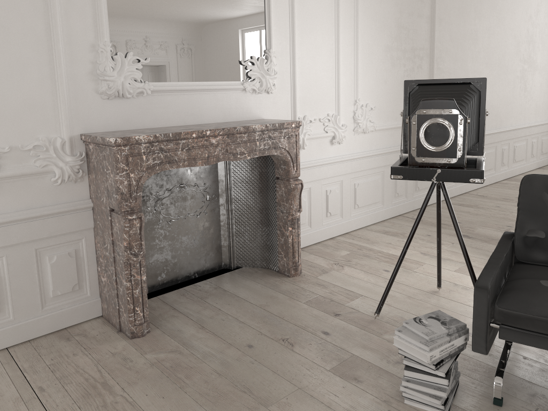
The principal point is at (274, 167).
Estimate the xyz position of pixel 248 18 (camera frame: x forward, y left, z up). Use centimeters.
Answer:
(379, 21, 119)

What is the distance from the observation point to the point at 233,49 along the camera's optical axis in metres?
3.72

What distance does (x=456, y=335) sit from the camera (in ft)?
7.22

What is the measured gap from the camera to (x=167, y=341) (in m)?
2.86

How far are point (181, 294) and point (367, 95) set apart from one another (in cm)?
274

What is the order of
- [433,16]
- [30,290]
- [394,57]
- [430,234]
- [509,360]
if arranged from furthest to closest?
[433,16]
[394,57]
[430,234]
[30,290]
[509,360]

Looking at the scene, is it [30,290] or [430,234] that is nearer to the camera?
[30,290]

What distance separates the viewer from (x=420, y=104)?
270 cm

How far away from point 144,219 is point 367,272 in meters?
1.92

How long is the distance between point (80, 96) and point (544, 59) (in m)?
7.76

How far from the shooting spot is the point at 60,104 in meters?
2.89

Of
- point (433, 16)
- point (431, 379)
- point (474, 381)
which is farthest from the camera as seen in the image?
point (433, 16)

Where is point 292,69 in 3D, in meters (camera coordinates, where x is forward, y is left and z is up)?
(4.15, -0.17, 0.86)

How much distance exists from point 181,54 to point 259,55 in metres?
0.74

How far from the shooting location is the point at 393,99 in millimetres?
5213

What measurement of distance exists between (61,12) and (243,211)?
198cm

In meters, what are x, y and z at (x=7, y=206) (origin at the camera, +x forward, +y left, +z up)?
(2.77, 1.56, -0.23)

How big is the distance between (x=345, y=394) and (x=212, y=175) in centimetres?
204

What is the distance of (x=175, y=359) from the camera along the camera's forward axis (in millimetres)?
2667

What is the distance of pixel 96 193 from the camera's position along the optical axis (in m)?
3.00

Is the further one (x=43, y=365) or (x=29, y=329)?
(x=29, y=329)

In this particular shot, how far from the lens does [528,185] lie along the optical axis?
272 cm

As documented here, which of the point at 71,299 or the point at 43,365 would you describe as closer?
the point at 43,365
